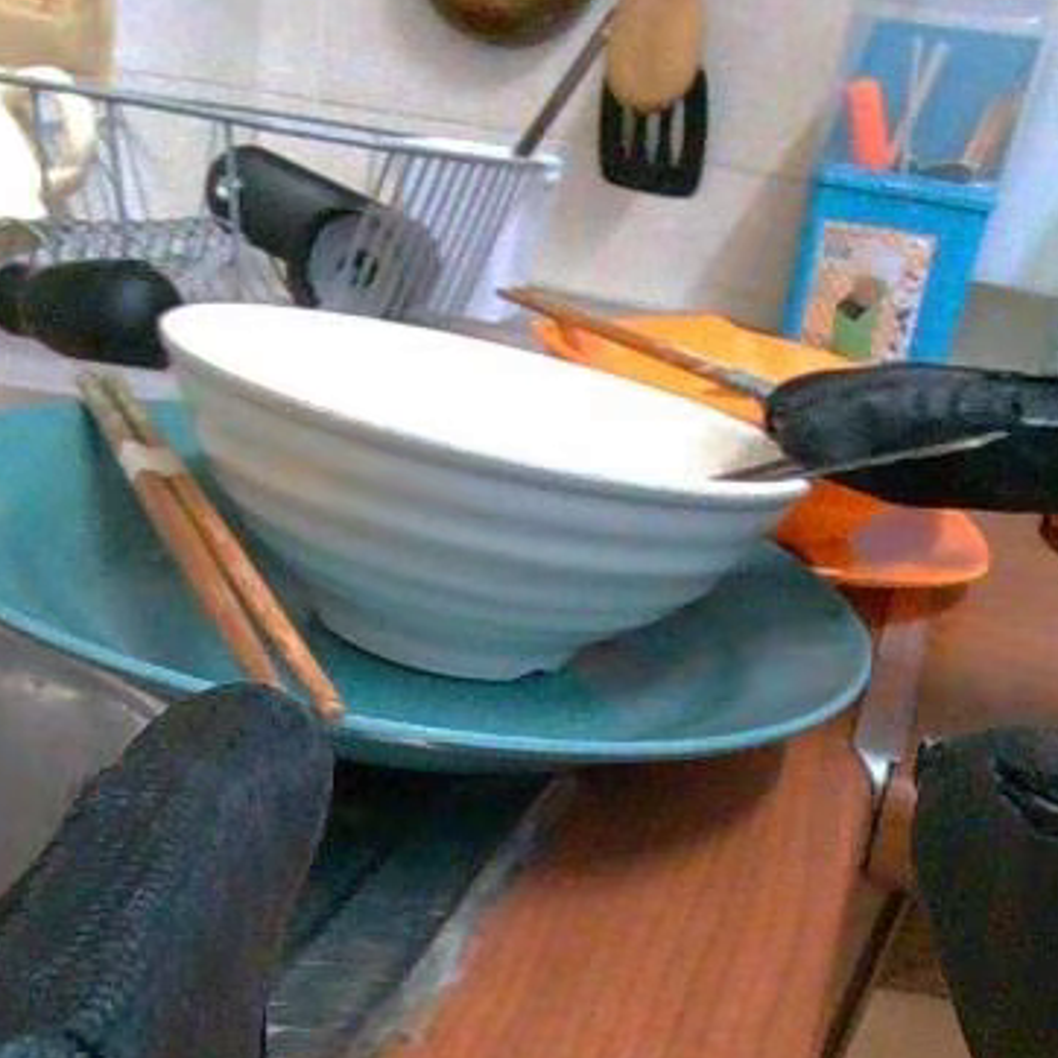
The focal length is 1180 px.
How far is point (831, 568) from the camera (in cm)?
39.0
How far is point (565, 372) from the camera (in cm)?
36.2
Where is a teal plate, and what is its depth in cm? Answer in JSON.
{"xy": [13, 507], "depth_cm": 28.0}
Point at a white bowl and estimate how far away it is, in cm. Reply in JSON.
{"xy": [486, 507], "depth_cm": 22.7}
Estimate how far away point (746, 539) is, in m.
0.263
